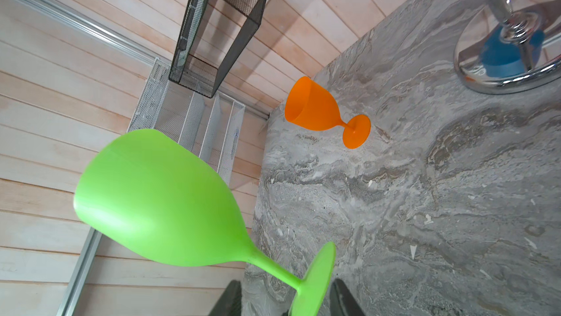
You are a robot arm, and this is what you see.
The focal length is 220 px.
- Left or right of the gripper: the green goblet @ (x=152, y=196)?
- The green goblet @ (x=152, y=196) lies to the gripper's left.
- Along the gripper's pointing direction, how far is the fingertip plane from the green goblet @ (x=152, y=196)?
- The axial distance from the jaws to the green goblet @ (x=152, y=196) is 2.2 inches.
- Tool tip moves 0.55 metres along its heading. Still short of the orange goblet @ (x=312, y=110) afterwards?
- no
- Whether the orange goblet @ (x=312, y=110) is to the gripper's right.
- yes
